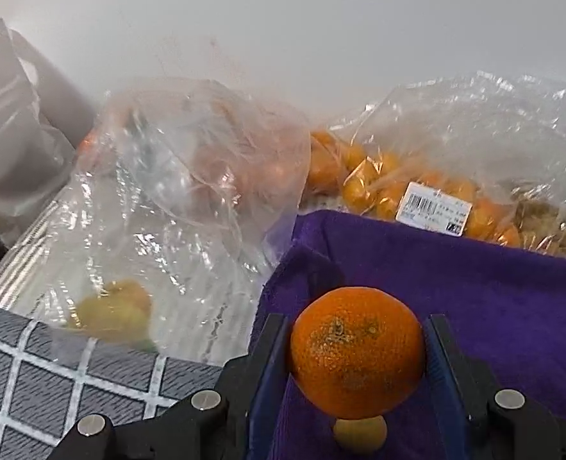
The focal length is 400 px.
Estimate how far from the lens the surface at (425, 240) is. [cm]
The distance from the camera to the surface at (425, 240) is 26.6 centimetres.
please estimate depth for the surface at (435, 206)
[cm]
Relative to the camera, the surface at (435, 206) sits at a depth of 30.7 centimetres.
If I'm looking through this camera, how far away is the surface at (284, 24)? [cm]
The camera is separated from the surface at (284, 24) by 34.7 centimetres.
Which of the surface at (229, 101) and the surface at (120, 451) is the camera farther from?
Comparing how far the surface at (229, 101) and the surface at (120, 451) are from the camera, the farther is the surface at (229, 101).
